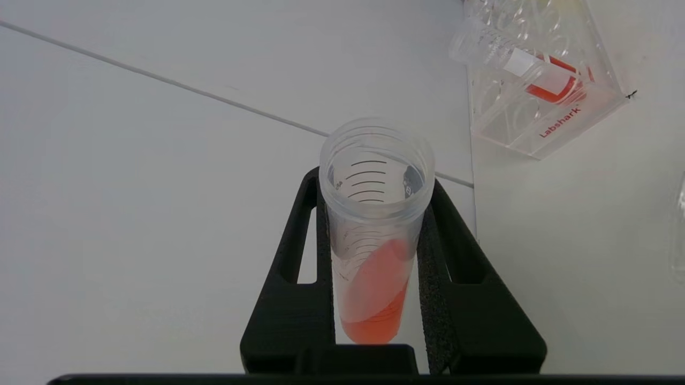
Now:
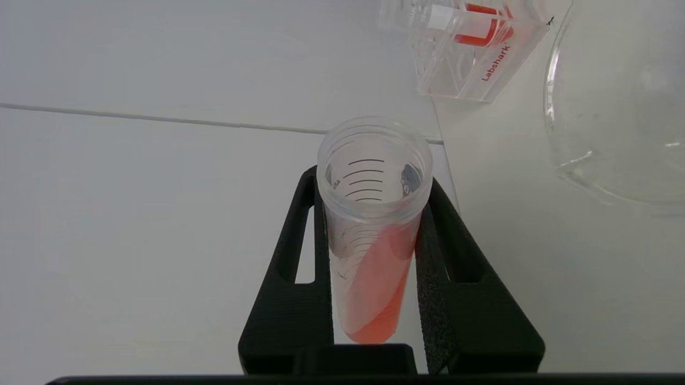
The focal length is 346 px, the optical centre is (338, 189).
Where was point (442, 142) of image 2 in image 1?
[472, 185]
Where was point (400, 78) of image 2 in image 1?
[444, 109]
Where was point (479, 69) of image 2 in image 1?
[539, 124]
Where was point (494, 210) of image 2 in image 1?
[518, 271]
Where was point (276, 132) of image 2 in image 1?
[310, 134]
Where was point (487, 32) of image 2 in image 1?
[561, 89]
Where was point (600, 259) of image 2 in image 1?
[636, 360]
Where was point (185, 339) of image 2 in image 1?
[169, 331]
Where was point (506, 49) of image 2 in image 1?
[575, 111]
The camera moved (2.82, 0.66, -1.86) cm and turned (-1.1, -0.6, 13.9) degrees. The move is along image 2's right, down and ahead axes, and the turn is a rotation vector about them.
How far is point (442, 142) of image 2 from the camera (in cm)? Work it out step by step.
In image 1: (472, 185)
Lens distortion: small
Corrected for the turn = (472, 185) rotated by (1.1, 0.6, -13.9) degrees = (471, 146)
Shift in x = 471 - 442 = 29 px
Pixels from centre = 471 - 338 = 133 px
Depth = (focal length * move right - pixels from centre * move ahead) / shift = (346 * 2.82 - 133 * (-1.86)) / 29 = (975.72 - (-247.38)) / 29 = 1223.1 / 29 = 42.2 cm
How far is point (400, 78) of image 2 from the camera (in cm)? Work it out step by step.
In image 1: (444, 109)
Lens distortion: small
Corrected for the turn = (444, 109) rotated by (1.1, 0.6, -13.9) degrees = (425, 78)
Shift in x = 425 - 400 = 25 px
Pixels from centre = 425 - 338 = 87 px
Depth = (focal length * move right - pixels from centre * move ahead) / shift = (346 * 2.82 - 87 * (-1.86)) / 25 = (975.72 - (-161.82)) / 25 = 1137.54 / 25 = 45.5 cm
